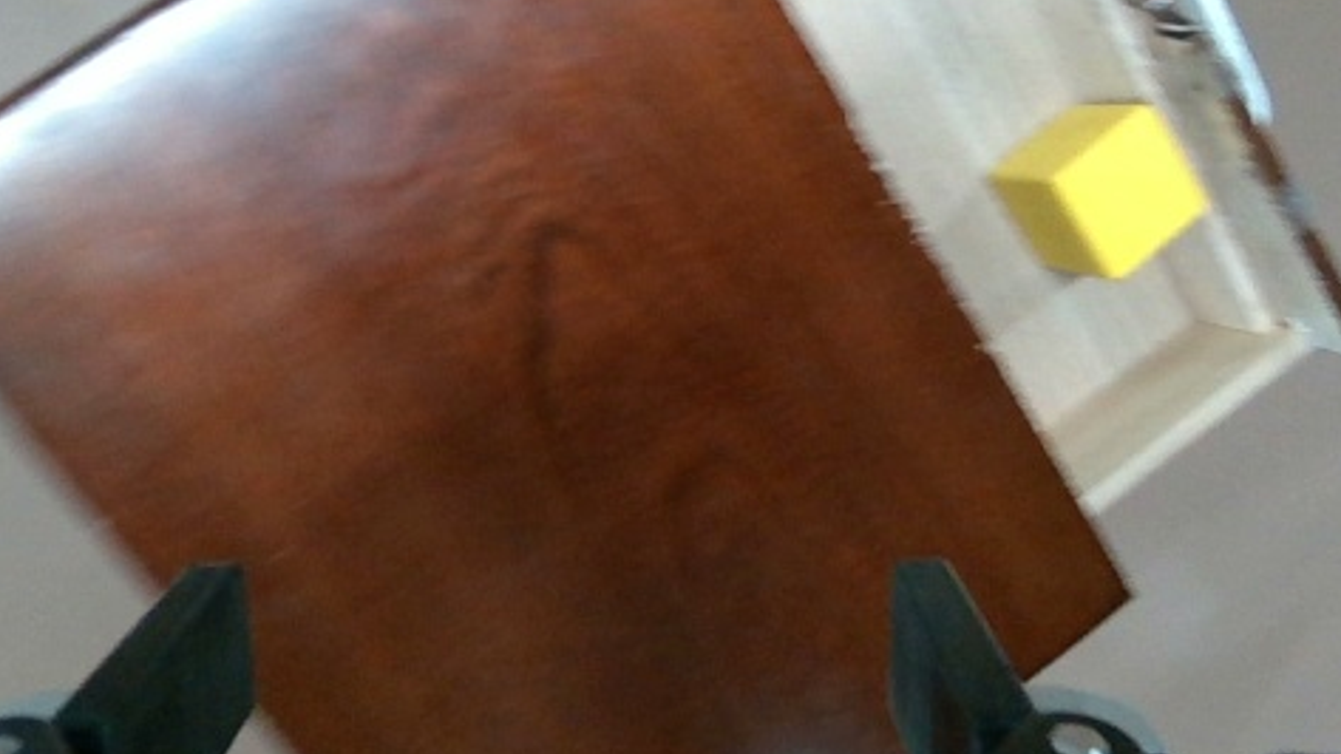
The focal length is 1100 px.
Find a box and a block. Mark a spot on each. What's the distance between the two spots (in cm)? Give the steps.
Box: at (523, 369), depth ≈ 33.4 cm
Block: at (1104, 191), depth ≈ 41.1 cm
Difference in the image plane ≈ 22.1 cm
Depth difference = 41.1 − 33.4 = 7.7 cm
Total distance = √(difference in the image plane² + depth difference²) = √(22.1² + 7.7²) = 23.4 cm
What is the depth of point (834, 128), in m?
0.342
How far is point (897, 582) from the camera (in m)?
0.148
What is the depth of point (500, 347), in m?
0.332
